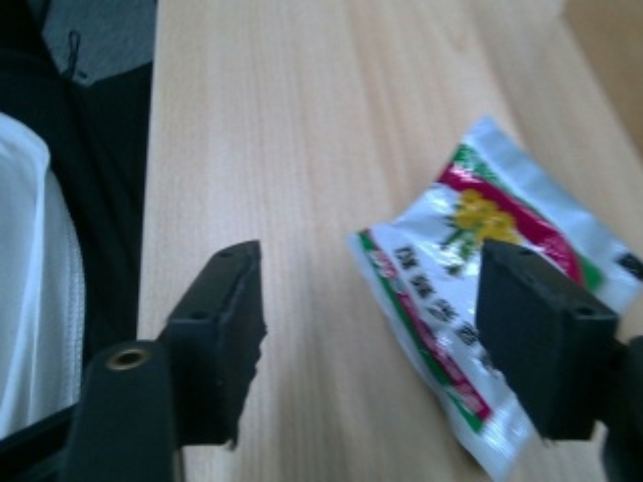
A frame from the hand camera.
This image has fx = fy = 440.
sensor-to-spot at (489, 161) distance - 0.13 m
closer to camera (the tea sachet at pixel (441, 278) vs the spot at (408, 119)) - the tea sachet at pixel (441, 278)
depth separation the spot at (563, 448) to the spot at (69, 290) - 0.05 m
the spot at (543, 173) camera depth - 0.13 m
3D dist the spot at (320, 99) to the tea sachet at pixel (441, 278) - 0.09 m
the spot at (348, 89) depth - 0.17 m
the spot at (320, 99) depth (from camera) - 0.17 m
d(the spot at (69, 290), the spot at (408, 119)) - 0.14 m
